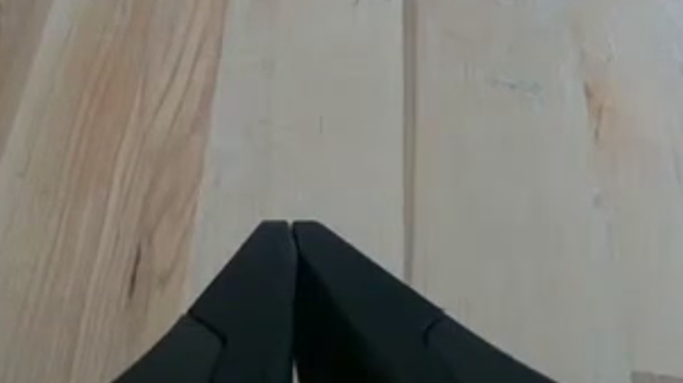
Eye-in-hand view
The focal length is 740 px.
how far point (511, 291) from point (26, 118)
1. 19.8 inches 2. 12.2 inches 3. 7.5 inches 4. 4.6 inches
4
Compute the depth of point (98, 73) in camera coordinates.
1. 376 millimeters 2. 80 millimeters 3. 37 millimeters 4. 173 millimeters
4
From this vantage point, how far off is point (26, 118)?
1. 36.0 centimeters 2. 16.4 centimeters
2
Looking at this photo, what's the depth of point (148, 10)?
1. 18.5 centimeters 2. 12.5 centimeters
1
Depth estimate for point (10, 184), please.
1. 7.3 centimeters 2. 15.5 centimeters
2
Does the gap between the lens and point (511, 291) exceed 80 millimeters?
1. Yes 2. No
1
